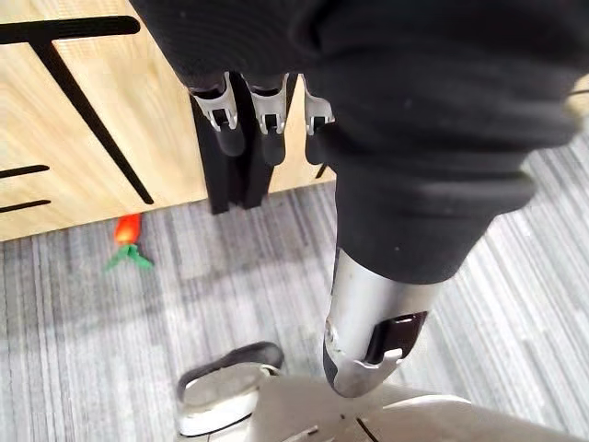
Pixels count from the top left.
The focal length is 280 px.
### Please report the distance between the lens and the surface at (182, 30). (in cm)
6.9 centimeters or so.

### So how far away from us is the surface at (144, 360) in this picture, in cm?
Maybe 55.0 centimeters.

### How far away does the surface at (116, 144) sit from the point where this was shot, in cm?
Approximately 35.1 centimeters.

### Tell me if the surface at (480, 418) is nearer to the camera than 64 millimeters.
No.

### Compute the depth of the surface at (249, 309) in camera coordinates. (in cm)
I'd estimate 61.5 centimeters.

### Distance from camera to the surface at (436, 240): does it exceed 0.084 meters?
No.

